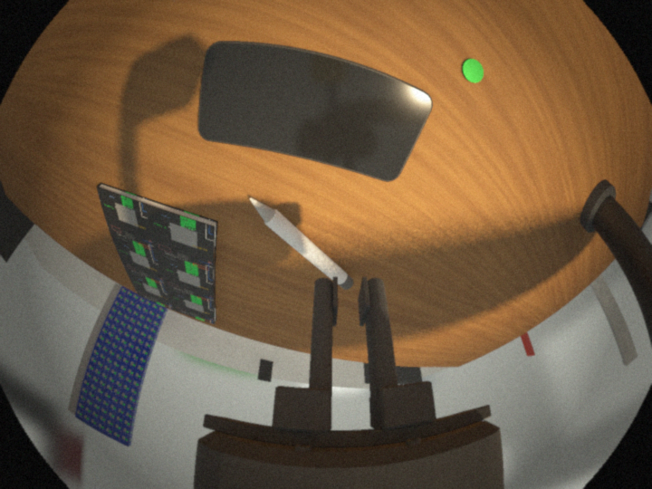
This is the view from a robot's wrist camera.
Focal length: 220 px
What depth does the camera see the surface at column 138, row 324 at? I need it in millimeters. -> The camera is 1386 mm from the surface at column 138, row 324.
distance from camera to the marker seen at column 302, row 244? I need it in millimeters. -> I'd estimate 195 mm.
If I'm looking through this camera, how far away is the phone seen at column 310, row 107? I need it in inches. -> Roughly 4.7 in from the viewpoint.
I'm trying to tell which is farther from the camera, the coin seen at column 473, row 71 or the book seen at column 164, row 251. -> My answer is the book.
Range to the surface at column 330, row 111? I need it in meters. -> The depth is 0.122 m.
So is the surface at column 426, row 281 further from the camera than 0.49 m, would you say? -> No
